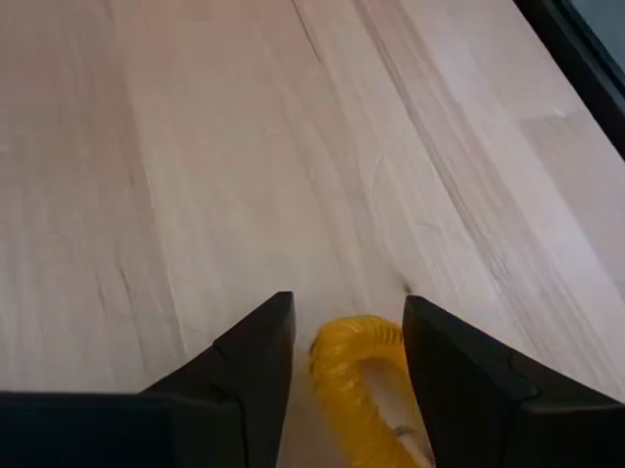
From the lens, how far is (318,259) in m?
0.14

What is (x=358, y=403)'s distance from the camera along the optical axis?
0.351 ft

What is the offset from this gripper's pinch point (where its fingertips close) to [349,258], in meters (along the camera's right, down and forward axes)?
(0.004, -0.013, 0.028)

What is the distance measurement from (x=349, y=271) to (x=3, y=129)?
11.8 cm

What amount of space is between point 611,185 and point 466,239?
7.8cm

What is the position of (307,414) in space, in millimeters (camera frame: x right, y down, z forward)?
(-1, 50, 116)

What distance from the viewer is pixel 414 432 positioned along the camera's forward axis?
120 millimetres

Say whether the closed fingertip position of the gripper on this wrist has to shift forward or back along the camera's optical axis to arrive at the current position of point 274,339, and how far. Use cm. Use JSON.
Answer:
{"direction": "back", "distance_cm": 3.0}

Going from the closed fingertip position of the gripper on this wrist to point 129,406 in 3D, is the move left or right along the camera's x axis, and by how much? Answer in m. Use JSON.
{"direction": "left", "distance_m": 0.023}

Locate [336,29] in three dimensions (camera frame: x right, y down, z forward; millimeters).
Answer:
(10, -88, 181)

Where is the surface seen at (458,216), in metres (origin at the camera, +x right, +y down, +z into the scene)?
(0.053, -0.006, 0.153)

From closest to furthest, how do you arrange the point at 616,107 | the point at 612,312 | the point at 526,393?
1. the point at 526,393
2. the point at 612,312
3. the point at 616,107

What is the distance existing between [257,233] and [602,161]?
0.15 metres

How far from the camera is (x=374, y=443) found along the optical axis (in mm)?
104

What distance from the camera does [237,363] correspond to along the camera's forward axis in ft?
0.22

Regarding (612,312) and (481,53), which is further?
(481,53)

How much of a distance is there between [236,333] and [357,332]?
4.5 cm

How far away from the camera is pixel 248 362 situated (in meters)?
0.07

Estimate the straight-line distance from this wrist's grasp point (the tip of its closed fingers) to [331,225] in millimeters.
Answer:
39

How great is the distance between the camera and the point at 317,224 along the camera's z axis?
0.458ft

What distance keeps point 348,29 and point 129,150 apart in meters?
0.11

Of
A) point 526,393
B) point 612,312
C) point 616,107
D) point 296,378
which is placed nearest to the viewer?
point 526,393

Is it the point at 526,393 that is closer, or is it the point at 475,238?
the point at 526,393

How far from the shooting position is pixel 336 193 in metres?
0.15

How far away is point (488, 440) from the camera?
0.07 metres

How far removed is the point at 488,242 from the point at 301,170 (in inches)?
2.81

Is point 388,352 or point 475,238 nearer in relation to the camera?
point 388,352
